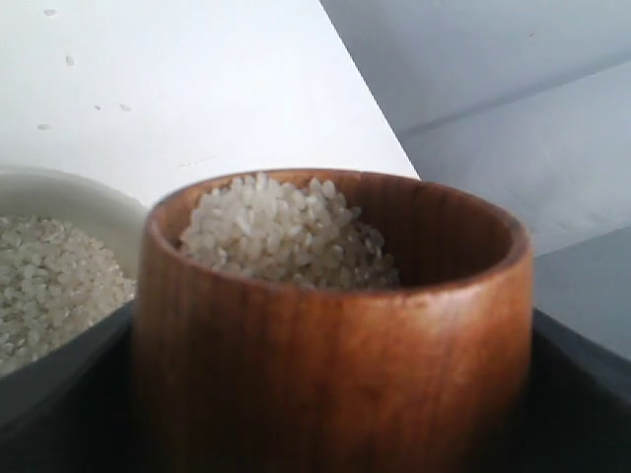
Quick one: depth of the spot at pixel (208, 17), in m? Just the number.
0.293

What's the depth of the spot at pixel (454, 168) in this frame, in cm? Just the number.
53.9

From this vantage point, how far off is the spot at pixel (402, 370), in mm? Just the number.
66

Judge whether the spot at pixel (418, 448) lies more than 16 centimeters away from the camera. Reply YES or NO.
NO

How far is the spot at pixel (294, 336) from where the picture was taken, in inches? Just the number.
2.5

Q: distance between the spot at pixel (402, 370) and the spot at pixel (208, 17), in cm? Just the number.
27.8

